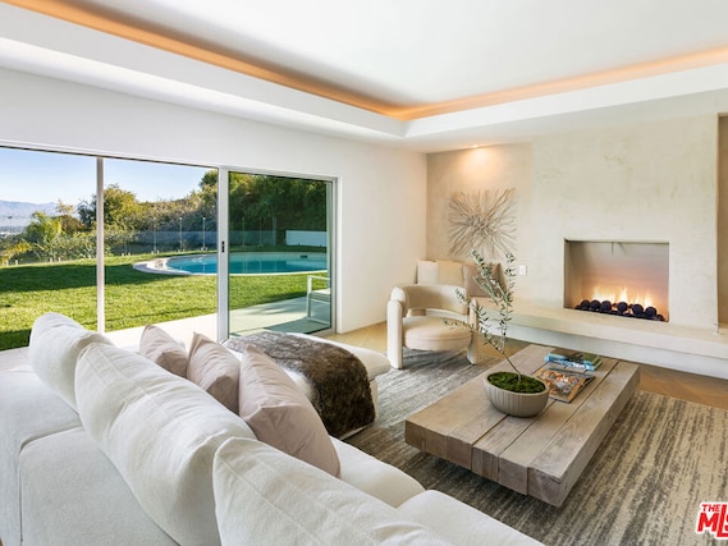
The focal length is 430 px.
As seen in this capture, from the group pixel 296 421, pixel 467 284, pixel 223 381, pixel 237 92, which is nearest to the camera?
pixel 296 421

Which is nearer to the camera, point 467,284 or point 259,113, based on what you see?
point 259,113

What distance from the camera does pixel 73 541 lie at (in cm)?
93

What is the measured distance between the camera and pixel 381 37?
10.4 feet

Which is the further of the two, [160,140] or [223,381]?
[160,140]

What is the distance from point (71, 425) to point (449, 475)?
185 centimetres

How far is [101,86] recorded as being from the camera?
124 inches

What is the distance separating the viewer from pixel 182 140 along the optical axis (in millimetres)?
3715

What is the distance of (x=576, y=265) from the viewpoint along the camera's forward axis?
5233mm

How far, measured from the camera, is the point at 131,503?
102 cm

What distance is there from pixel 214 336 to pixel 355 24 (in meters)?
3.11

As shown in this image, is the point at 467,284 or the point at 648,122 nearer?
the point at 648,122

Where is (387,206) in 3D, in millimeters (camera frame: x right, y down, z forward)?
(304, -899, 5836)

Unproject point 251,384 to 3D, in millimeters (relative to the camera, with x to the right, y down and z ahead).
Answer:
(-393, 387, 1482)

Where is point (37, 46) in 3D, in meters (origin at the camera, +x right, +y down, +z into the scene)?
(-1.89, -1.31, 2.42)

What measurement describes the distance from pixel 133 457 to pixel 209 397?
0.25 meters

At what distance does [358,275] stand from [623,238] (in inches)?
117

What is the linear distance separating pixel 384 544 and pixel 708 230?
4.84 meters

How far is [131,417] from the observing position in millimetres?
1090

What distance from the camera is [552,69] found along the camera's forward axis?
12.7 feet

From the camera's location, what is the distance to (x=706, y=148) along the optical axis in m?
4.14

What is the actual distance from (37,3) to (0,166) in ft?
4.12

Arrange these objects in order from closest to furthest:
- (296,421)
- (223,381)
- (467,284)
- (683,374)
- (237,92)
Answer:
(296,421) → (223,381) → (237,92) → (683,374) → (467,284)
